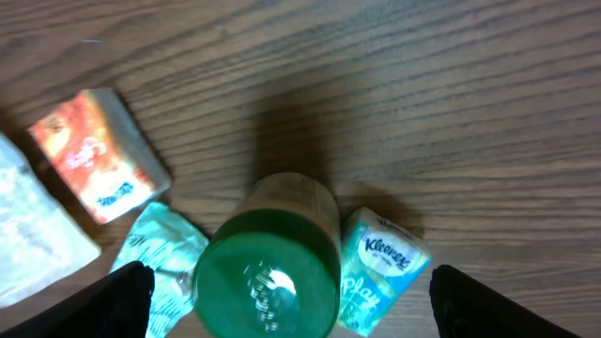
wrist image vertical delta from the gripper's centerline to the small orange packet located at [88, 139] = up 1.2 cm
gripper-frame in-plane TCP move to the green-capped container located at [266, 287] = left 1.3 cm / down 2.5 cm
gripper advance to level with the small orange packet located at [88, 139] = 9.8 cm
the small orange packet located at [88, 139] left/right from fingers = left 12.5 cm
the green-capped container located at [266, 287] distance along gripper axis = 2.1 cm
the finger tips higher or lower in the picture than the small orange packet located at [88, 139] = lower
